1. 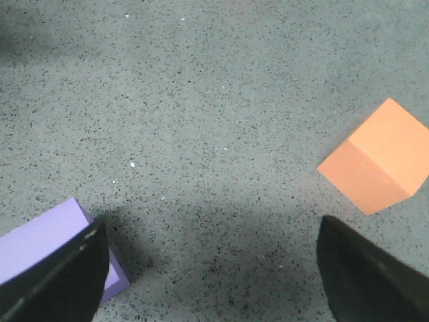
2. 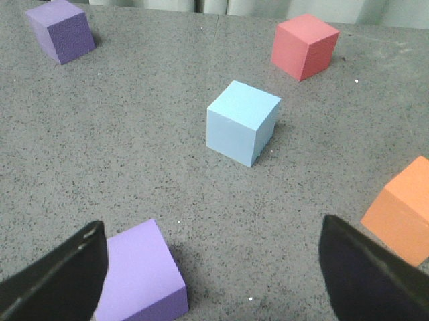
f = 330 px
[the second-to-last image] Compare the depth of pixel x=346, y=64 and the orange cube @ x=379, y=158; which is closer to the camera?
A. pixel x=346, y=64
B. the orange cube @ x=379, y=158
B
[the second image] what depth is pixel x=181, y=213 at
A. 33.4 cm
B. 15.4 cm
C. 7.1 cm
A
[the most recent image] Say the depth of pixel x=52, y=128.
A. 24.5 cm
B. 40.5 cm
B
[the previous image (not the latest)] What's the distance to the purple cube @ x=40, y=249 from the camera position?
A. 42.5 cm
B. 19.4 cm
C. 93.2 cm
B
